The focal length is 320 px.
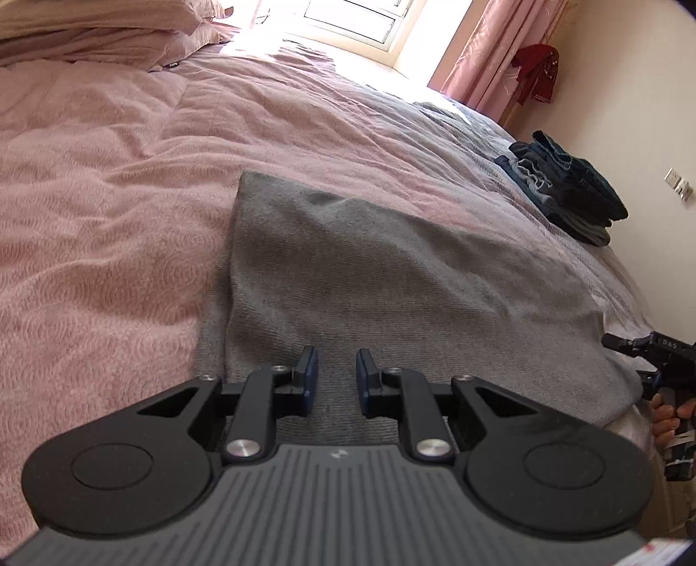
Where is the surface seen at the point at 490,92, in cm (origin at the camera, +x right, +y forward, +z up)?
(96.6, 167.1, 119.8)

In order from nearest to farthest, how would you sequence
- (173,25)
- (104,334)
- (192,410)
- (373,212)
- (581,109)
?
(192,410)
(104,334)
(373,212)
(173,25)
(581,109)

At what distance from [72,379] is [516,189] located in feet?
2.445

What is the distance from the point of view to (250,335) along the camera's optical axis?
6.01 inches

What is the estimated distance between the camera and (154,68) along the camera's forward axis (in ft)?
1.371

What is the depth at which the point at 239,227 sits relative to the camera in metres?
0.186

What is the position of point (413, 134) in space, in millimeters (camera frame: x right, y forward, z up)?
(144, 579, 283)

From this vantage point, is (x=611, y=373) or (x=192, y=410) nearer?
(x=192, y=410)

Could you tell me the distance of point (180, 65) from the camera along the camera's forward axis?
0.484 metres

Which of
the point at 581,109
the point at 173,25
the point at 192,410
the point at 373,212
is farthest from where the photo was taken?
the point at 581,109

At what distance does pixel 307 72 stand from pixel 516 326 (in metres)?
0.763

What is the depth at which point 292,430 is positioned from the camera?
5.06 inches

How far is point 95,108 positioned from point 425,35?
237.6 cm

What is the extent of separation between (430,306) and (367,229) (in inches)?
2.67

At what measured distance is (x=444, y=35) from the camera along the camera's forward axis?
1.586m

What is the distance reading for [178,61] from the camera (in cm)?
48.9

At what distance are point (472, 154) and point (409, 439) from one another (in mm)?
721

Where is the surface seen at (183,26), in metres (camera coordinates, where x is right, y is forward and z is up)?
(-0.284, 0.408, 0.465)

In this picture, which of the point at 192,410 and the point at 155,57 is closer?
the point at 192,410

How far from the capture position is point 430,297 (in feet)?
0.703

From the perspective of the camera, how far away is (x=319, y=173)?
32.7 centimetres

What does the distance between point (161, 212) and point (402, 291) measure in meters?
0.169
